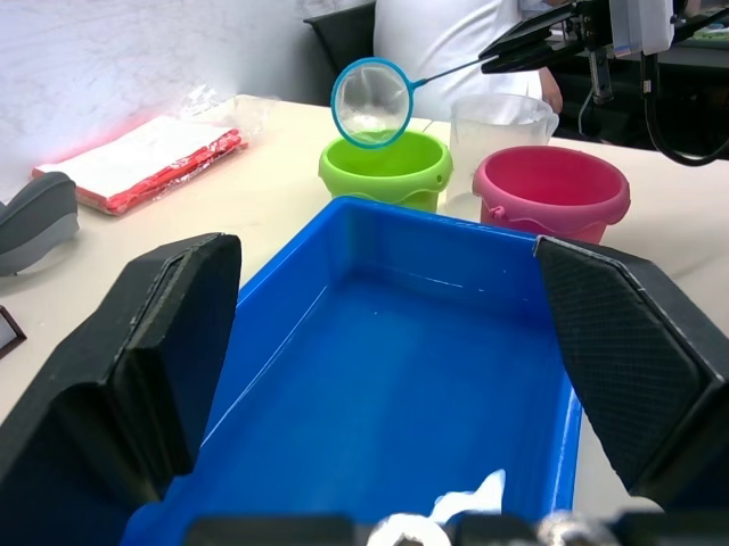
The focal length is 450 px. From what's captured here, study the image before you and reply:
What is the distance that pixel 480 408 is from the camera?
0.252 metres

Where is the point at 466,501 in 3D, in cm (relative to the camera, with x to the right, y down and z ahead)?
(5.2, 11.1, 20.7)

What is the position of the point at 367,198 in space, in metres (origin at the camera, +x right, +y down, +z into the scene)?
(0.006, -0.054, 0.337)

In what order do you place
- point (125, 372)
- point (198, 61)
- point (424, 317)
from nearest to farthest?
point (125, 372) → point (424, 317) → point (198, 61)

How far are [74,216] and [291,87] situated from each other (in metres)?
0.557

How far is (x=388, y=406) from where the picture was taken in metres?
0.258

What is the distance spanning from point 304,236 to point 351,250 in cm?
5.8

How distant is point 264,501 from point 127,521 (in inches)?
6.77

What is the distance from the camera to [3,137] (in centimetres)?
53.3

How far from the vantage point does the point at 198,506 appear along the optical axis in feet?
0.705

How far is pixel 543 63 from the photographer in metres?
0.315

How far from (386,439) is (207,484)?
96 mm

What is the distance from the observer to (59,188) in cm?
39.8

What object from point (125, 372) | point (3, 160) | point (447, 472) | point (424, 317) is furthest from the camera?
point (3, 160)

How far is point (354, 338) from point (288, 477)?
104mm

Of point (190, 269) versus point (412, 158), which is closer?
point (190, 269)

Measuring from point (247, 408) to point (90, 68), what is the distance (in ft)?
1.844

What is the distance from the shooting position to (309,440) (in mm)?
243

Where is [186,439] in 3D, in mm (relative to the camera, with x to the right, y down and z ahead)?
(-26, 26, 66)

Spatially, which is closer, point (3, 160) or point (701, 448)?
point (701, 448)

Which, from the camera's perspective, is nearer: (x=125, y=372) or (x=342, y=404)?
(x=125, y=372)

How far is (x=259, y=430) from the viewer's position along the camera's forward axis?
24.8 centimetres

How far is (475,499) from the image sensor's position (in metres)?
0.207
